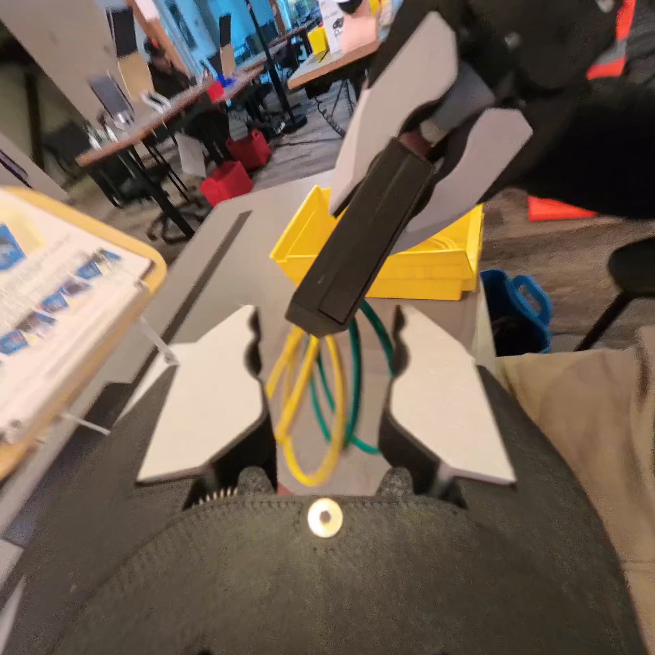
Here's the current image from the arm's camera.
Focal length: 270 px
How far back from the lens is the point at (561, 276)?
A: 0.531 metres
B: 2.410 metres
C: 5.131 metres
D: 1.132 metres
D
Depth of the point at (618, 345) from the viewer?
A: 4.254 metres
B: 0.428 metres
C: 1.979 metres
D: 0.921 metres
D
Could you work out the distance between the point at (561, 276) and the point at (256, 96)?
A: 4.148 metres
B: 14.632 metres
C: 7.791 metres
A
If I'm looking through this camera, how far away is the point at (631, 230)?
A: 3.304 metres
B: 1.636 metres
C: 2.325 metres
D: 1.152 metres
D
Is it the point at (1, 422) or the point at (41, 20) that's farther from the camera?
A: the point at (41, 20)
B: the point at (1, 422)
A
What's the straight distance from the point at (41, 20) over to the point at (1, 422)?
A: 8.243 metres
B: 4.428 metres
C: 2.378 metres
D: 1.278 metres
A
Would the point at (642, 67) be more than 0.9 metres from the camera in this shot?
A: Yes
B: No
A
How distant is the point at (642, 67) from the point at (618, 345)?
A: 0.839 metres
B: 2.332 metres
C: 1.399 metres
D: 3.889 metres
B
